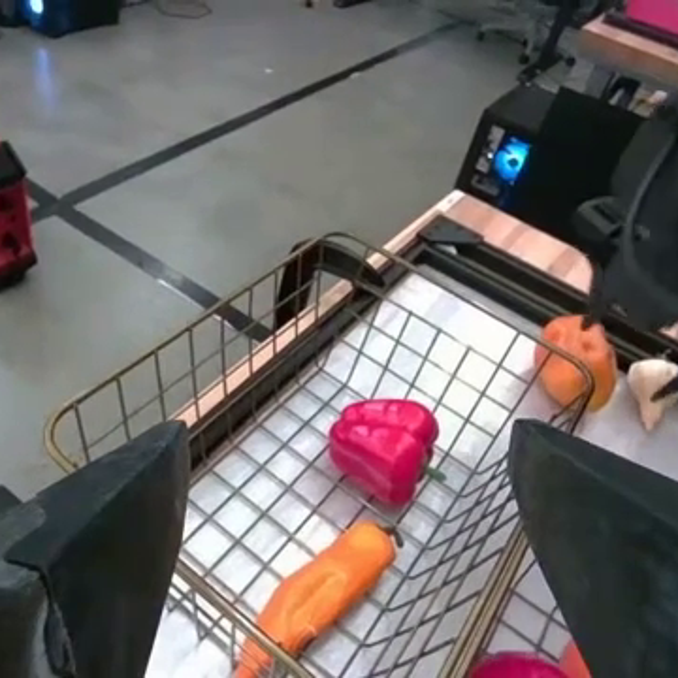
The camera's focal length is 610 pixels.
Zoomed in at the top of this image and scrolling down, which of the red pepper located at 387,449 or the carrot comes into view first? Answer: the red pepper
Suppose you tipped the photo onto its side so its top edge faced right. Which of the carrot or the red pepper located at 387,449 would sit nearer the right edge? Answer: the red pepper
